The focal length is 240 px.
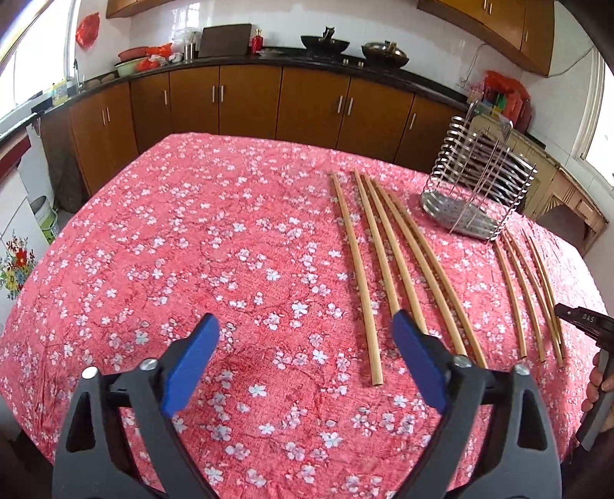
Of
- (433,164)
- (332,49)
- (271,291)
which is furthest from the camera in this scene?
(433,164)

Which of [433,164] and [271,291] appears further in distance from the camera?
[433,164]

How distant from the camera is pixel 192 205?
22.9 centimetres

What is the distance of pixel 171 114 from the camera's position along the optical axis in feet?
3.952

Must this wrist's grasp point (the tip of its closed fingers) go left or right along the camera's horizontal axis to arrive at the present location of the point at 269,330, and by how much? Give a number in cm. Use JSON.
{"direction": "left", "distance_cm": 2.5}

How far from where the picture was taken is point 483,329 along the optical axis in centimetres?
16.8

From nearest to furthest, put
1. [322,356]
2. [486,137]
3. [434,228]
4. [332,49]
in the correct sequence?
[322,356]
[434,228]
[486,137]
[332,49]

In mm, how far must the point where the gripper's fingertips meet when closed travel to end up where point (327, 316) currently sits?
41

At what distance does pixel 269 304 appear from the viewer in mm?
166

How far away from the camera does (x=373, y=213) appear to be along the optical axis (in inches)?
10.34

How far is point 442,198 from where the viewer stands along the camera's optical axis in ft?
0.985

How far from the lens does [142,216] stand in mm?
209

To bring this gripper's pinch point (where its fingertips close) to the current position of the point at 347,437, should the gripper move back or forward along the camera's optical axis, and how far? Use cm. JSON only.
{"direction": "back", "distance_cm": 2.4}

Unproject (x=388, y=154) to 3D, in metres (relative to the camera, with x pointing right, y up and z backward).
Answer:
(0.511, 0.589, -1.324)

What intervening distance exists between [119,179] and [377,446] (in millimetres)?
407

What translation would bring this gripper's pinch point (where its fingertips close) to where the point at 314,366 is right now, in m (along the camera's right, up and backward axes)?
(0.006, -0.040, -0.008)

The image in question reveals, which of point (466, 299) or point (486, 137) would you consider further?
point (486, 137)

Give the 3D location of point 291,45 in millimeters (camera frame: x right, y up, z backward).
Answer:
(-108, 1501, -1262)

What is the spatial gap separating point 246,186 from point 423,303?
22.5 cm

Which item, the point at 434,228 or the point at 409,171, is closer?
the point at 434,228

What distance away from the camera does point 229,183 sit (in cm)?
26.9

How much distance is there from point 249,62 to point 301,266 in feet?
4.439

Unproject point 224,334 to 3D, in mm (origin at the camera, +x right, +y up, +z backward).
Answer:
(-55, -57, -144)

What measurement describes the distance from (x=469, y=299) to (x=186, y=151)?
1.384 feet

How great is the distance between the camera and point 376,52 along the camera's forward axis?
3.326 ft

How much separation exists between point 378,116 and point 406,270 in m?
1.276

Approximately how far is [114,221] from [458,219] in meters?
0.398
